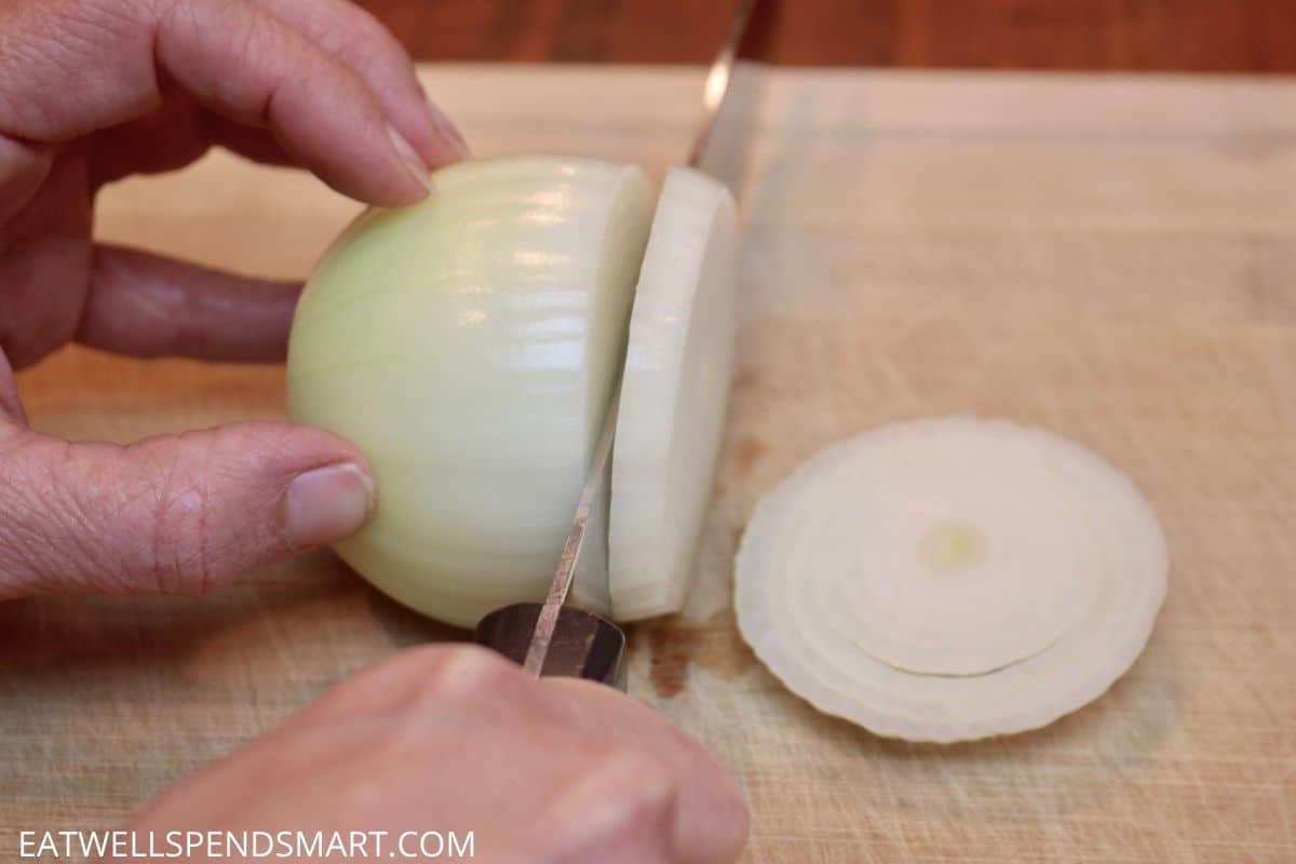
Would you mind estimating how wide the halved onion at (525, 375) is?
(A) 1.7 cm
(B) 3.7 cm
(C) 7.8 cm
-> (C) 7.8 cm
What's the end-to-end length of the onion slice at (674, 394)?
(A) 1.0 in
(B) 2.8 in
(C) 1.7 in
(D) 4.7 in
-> (B) 2.8 in
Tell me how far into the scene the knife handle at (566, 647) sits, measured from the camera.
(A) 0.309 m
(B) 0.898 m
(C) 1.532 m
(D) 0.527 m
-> (A) 0.309 m
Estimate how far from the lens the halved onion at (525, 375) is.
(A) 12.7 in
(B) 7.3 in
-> (A) 12.7 in
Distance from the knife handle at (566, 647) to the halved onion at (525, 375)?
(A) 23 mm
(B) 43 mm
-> (B) 43 mm
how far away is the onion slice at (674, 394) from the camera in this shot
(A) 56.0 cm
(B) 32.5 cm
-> (B) 32.5 cm
